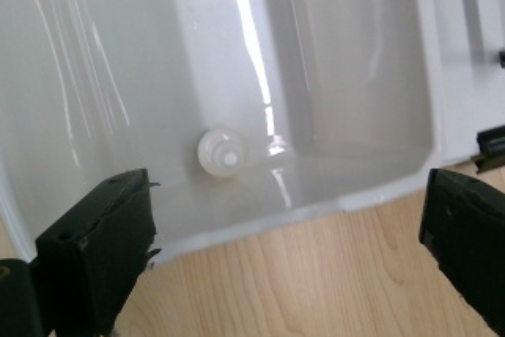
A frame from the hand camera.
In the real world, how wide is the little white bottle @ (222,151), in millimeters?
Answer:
35 mm
